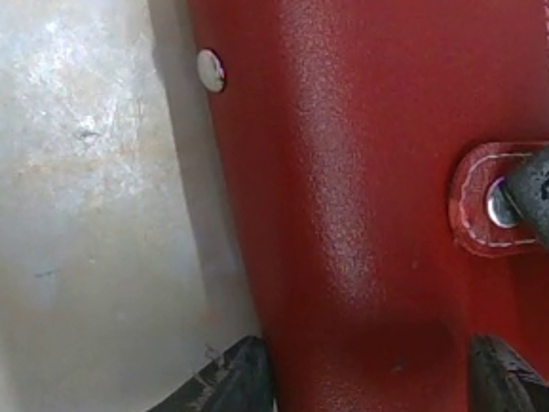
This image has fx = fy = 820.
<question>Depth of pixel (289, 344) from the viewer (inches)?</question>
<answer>roughly 5.6 in</answer>
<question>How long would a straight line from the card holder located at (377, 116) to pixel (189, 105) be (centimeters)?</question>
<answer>roughly 3.1 cm</answer>
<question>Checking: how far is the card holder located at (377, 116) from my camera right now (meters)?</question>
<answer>roughly 0.137 m</answer>
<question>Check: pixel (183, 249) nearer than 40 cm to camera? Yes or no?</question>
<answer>yes</answer>
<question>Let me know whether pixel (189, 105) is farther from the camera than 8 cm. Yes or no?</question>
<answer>yes</answer>
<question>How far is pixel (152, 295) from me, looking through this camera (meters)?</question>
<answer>roughly 0.142 m</answer>
